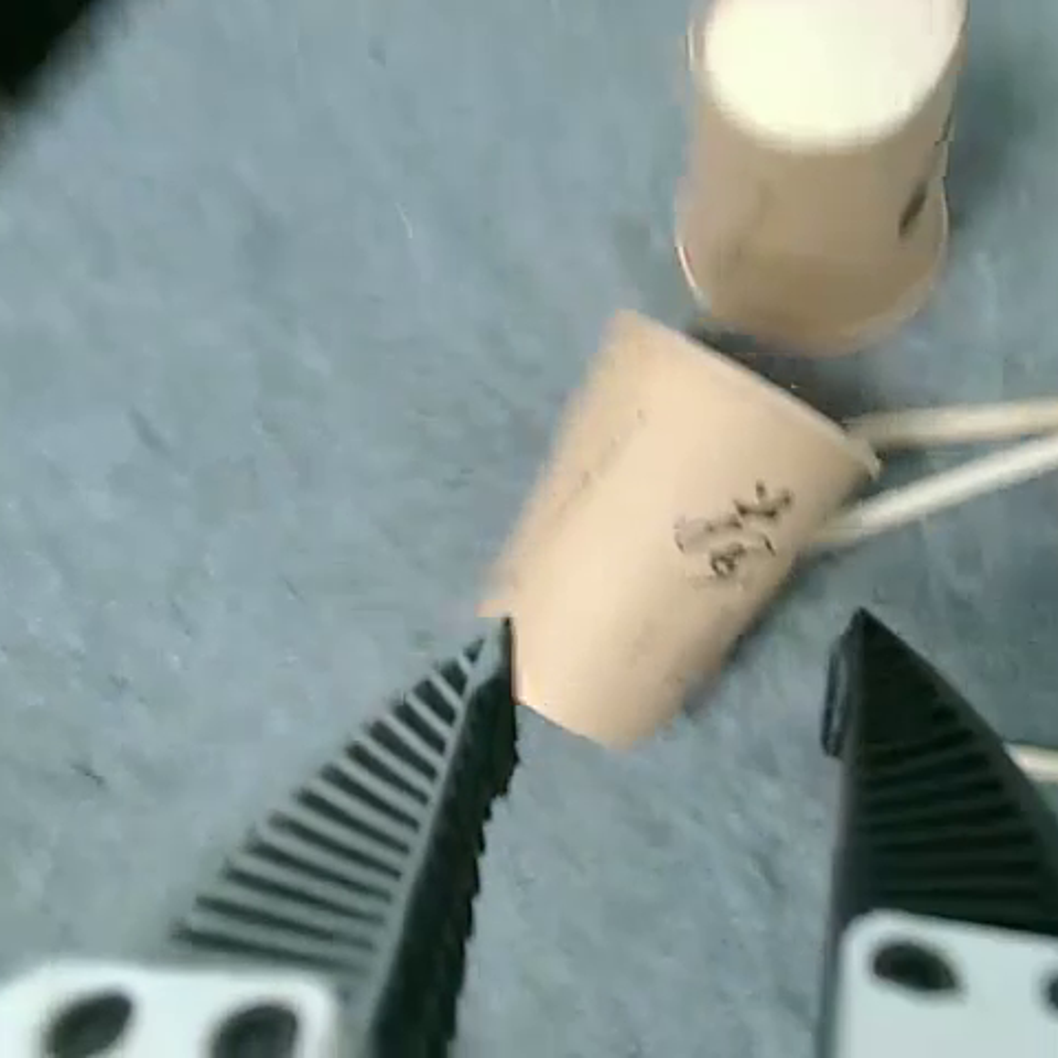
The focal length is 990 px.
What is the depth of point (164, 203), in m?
0.30
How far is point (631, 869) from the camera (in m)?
0.25
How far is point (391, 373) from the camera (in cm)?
27.8
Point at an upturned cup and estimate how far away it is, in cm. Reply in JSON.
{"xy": [818, 166], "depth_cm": 19.5}
